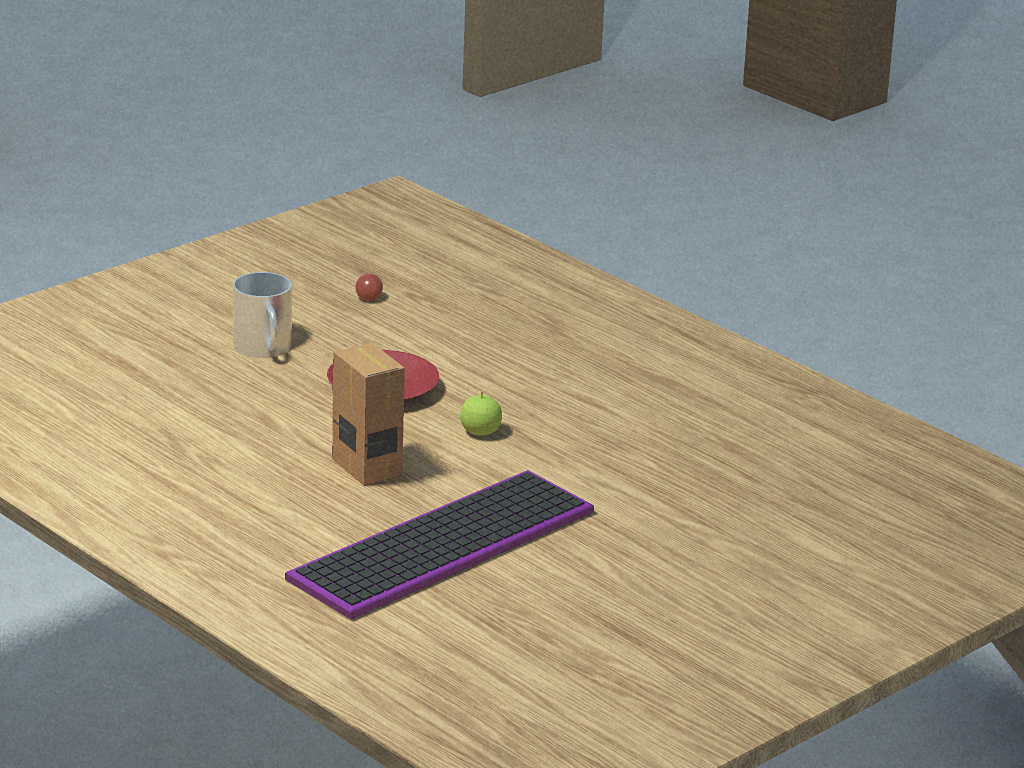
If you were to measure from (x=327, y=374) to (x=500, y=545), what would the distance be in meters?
0.53

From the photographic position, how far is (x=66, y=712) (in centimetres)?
508.3

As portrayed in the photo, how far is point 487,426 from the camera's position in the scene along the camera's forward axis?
4321mm

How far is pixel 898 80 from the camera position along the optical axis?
782.3 centimetres

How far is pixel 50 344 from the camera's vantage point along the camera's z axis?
4.56m

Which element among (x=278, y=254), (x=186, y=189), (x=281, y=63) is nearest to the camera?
(x=278, y=254)

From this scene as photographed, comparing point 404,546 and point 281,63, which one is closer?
point 404,546

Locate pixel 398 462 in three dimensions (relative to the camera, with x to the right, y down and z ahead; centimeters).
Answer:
(-15.6, 10.8, 422.0)

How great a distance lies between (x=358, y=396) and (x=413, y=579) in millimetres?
319

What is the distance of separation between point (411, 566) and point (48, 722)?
1286 mm

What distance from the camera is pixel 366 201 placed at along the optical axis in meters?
5.07

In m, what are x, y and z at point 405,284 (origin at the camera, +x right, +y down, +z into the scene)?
(-0.166, -0.155, 4.790)

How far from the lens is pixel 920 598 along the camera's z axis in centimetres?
399.0

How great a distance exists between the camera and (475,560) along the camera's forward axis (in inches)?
158.24

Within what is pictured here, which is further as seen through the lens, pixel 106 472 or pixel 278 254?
pixel 278 254

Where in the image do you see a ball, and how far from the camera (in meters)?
(369, 287), 4.704 meters

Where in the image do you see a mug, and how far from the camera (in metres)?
(262, 314), 4.510 metres

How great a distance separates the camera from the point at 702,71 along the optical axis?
782.9 cm

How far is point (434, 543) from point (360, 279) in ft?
2.56
